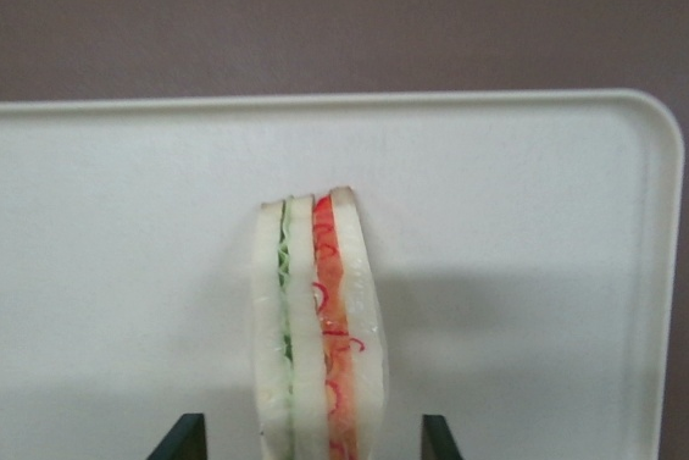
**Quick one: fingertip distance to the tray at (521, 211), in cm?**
The fingertips are 15.0cm from the tray at (521, 211).

